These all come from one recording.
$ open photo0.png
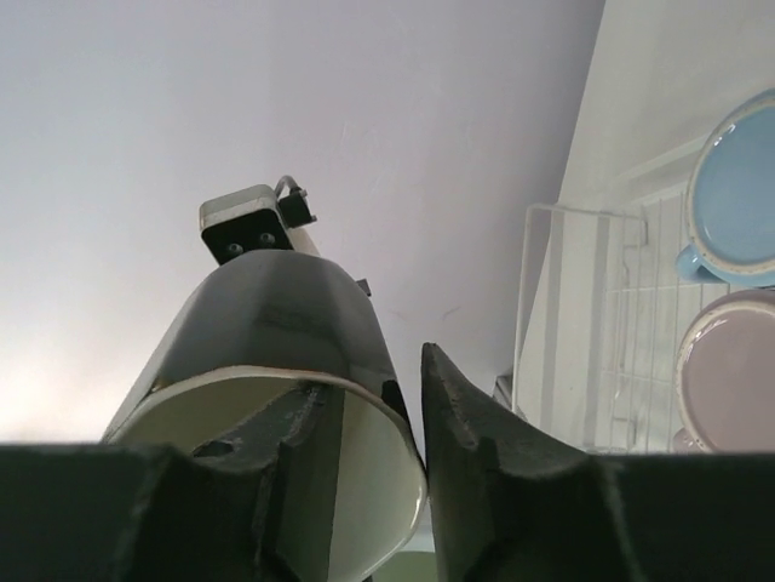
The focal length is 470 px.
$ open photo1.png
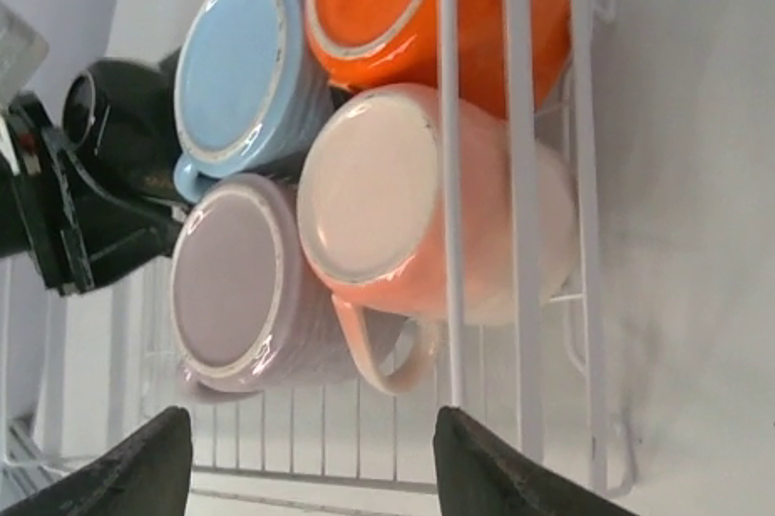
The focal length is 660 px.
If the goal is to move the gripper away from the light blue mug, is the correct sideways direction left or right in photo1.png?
right
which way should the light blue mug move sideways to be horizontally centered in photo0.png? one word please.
left
